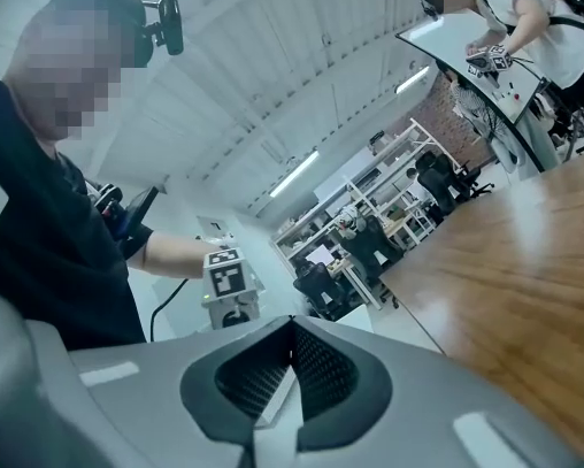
Along the camera's viewing axis, point 398,119 is 3.40 m out.
distance from point 406,201 to point 430,138 is roughly 1.41 m
Between point 335,120 and point 320,171, the lens is nearest to point 335,120.
Point 430,138 appears at a camera distance of 2.46 m.
From the lens, point 342,292 is about 2.21 m away.
